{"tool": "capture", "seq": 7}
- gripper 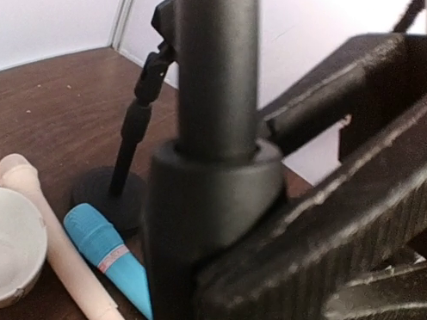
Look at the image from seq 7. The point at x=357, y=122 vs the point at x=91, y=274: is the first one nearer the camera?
yes
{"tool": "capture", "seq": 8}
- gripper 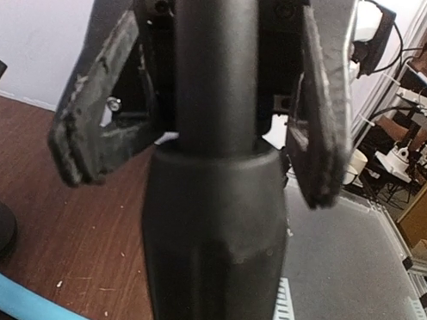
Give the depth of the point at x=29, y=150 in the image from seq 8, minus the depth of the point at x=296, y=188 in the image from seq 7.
-12.0 cm
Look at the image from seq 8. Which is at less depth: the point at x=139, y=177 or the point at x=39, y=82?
the point at x=139, y=177
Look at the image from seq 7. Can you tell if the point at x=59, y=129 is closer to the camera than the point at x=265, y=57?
yes
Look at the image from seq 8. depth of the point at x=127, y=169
49.3 cm
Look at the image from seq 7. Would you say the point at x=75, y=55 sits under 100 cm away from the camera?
yes
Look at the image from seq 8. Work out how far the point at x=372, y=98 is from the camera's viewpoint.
58.5 cm
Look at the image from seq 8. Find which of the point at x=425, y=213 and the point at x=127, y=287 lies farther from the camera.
the point at x=425, y=213
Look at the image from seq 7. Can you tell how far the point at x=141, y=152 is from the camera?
44.3 cm
